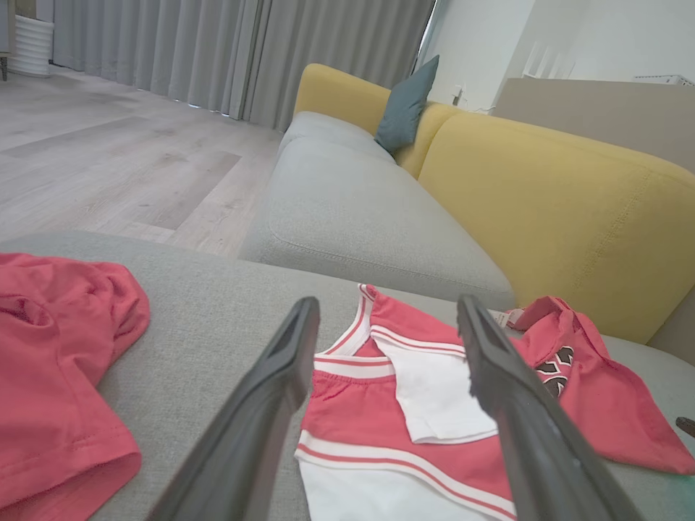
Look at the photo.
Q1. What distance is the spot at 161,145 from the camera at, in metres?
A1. roughly 2.021 metres

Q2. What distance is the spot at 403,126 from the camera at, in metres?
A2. roughly 1.802 metres

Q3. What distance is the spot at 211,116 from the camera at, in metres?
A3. roughly 3.182 metres

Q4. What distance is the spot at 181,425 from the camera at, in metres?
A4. roughly 0.224 metres

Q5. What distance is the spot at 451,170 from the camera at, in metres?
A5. roughly 1.307 metres

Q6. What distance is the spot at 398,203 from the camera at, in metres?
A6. roughly 0.931 metres

